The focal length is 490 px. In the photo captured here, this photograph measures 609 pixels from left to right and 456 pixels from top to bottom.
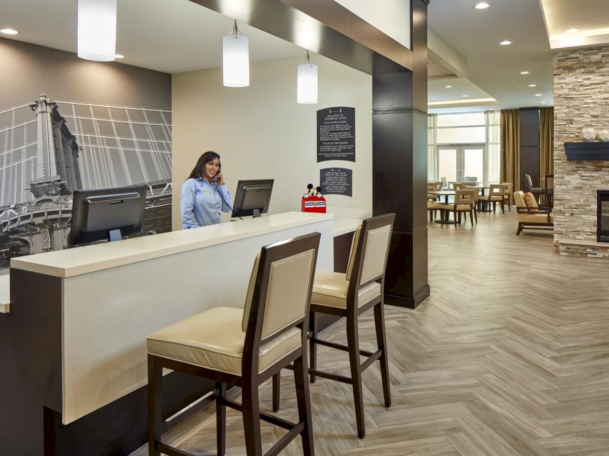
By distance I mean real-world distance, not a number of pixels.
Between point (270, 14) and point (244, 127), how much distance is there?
11.7 feet

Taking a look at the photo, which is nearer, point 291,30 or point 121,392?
point 121,392

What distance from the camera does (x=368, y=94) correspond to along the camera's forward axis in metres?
5.25

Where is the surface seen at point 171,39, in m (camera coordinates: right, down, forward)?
(-1.39, -1.97, 5.12)

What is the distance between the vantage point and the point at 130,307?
2.13 meters

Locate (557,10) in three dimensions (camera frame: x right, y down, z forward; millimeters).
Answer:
(3139, -2693, 6078)

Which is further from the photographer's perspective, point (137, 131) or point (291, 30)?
point (137, 131)

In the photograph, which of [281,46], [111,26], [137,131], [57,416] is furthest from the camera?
[137,131]

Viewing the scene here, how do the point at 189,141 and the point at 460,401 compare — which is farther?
the point at 189,141

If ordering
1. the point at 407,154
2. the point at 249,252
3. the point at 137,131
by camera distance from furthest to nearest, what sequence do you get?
the point at 137,131, the point at 407,154, the point at 249,252

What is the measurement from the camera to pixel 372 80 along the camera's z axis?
471 cm

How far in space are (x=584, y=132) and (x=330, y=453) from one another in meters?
6.63

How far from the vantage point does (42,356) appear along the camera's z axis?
6.21 feet

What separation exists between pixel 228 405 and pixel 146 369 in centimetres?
42

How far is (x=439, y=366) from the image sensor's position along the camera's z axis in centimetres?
332

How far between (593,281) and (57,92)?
21.8 feet

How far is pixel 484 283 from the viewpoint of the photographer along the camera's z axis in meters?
5.75

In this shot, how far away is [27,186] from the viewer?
17.9 feet

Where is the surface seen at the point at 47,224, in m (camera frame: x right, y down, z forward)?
(-2.97, -0.04, 5.68)

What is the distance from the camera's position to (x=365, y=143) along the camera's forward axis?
5312 mm

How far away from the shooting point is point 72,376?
1.90 m

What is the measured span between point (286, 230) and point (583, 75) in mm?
6274

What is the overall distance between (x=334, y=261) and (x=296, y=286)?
254 centimetres
